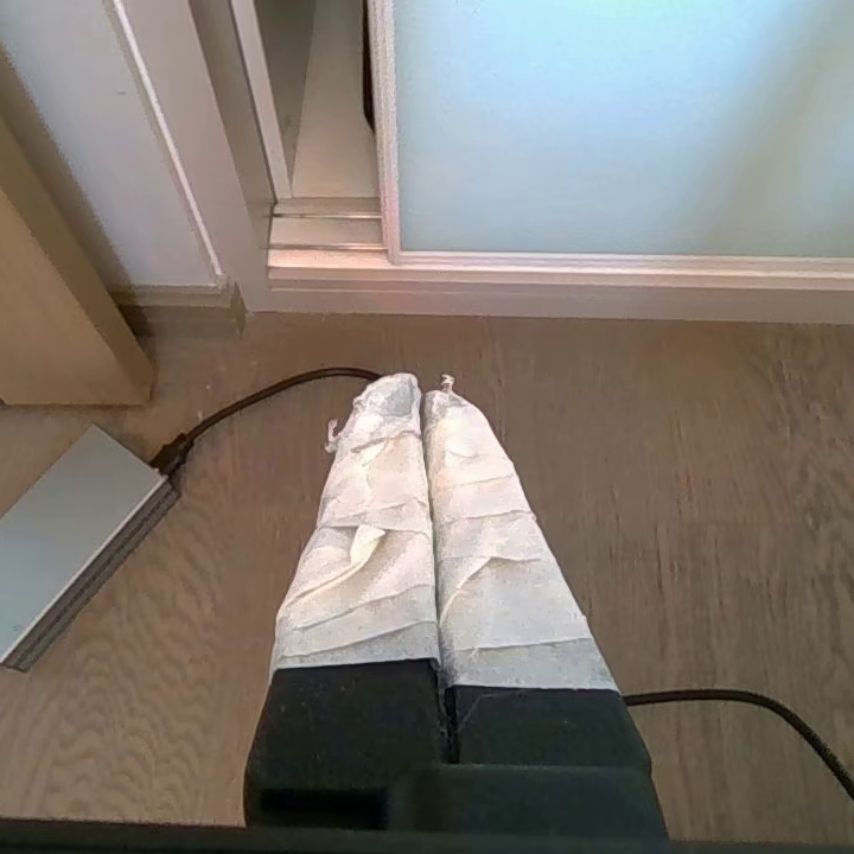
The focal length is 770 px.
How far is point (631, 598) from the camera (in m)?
0.714
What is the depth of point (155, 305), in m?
0.821
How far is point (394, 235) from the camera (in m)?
0.768
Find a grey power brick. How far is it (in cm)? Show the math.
Pixel: (55, 549)
Edges: (12, 507), (100, 587)
Apparent size = √((100 − 12)² + (587 − 507)²) = 119 px
Real size ≈ 11.4 cm
Depth = focal length × real size / apparent size = 770 × 11.4 / 119 = 73.8 cm
